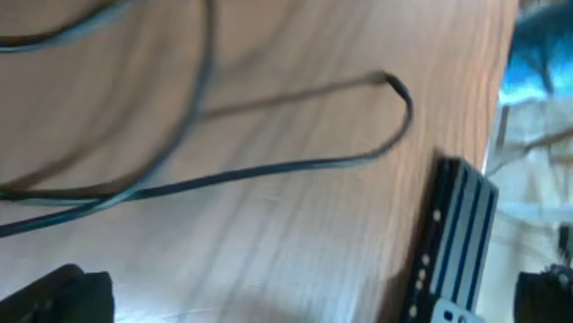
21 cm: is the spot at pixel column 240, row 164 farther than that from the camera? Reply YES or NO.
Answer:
YES
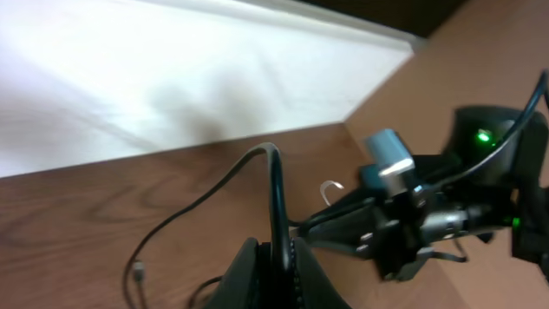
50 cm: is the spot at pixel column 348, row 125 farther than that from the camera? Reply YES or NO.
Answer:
YES
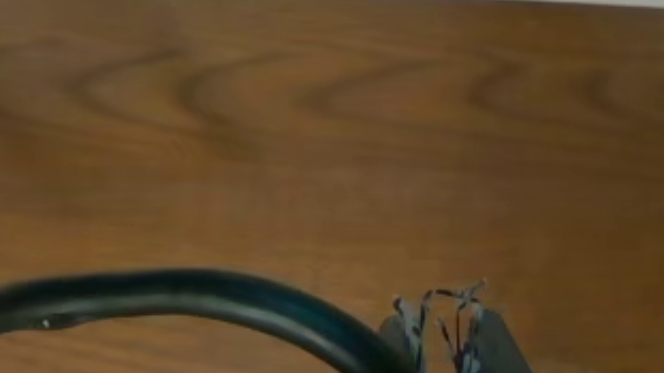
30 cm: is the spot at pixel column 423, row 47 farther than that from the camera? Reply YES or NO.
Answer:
YES
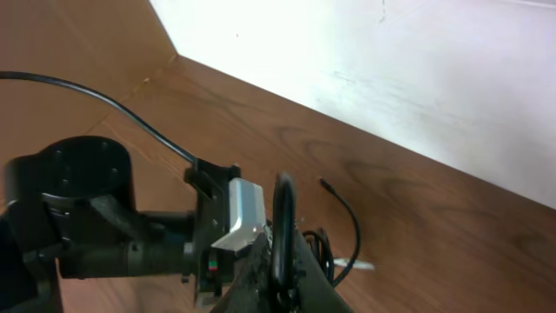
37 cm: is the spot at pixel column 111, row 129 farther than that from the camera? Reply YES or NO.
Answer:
YES
